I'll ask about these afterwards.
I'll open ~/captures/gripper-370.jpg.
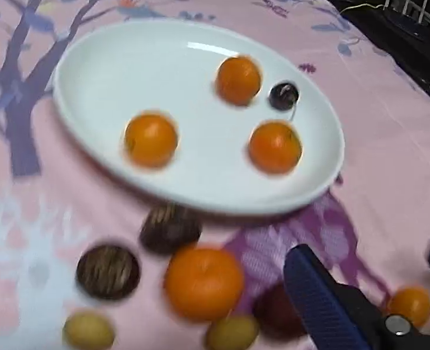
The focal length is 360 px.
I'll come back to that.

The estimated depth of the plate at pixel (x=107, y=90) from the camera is 30.4 centimeters.
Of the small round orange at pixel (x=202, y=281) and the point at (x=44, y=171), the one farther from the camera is the point at (x=44, y=171).
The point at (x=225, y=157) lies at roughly 29.3 centimeters from the camera.
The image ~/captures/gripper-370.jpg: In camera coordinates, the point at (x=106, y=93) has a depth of 30.1 centimeters.
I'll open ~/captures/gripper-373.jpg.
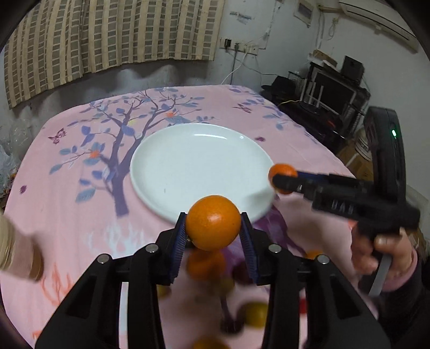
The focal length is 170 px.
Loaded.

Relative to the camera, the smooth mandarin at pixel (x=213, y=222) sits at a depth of 10.6 centimeters.
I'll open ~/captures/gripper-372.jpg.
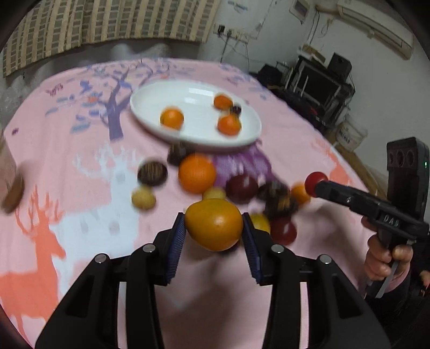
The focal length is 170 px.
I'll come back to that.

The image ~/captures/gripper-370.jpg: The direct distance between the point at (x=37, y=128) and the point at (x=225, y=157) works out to 15.3 centimeters.
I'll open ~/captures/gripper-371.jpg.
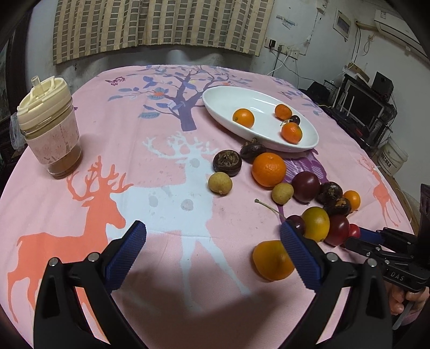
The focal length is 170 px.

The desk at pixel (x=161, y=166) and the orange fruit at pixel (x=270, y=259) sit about 16.0 centimeters from each other.
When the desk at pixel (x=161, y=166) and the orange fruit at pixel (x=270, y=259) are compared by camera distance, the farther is the desk.
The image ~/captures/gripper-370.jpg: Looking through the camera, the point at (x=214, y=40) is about 38.7 centimeters away.
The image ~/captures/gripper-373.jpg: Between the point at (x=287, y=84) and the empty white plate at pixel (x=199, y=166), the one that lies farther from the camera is the point at (x=287, y=84).
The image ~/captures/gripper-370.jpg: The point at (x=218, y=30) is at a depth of 39.0 centimeters.
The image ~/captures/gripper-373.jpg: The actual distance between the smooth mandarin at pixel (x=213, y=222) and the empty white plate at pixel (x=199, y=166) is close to 20.9 centimeters.
